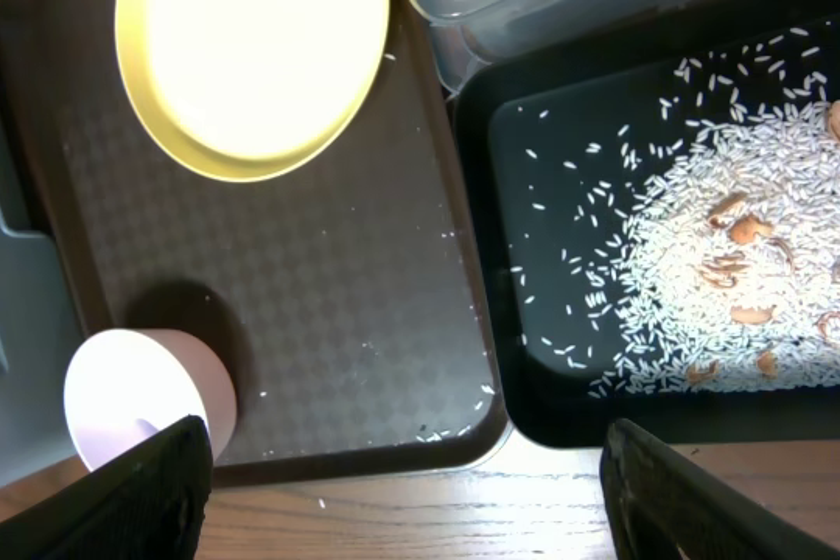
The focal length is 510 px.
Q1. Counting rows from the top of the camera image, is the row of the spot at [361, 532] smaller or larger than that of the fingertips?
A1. Larger.

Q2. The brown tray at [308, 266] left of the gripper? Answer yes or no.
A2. Yes.

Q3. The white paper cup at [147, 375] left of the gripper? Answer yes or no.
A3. Yes.

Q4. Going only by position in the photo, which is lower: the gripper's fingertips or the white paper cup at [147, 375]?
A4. The gripper's fingertips.

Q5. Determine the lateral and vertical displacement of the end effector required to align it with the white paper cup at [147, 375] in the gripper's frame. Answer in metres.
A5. 0.182 metres to the left / 0.142 metres down.

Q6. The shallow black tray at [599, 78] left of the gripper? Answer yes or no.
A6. No.

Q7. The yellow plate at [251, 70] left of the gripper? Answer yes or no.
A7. Yes.

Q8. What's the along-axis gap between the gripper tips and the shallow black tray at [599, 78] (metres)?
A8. 0.199 metres.

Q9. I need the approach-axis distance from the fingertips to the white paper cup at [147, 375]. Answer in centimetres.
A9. 22.4 centimetres.

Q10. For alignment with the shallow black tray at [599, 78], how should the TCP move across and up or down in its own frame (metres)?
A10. 0.099 metres to the right / 0.057 metres up.

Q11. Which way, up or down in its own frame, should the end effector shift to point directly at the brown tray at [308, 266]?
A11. Down.

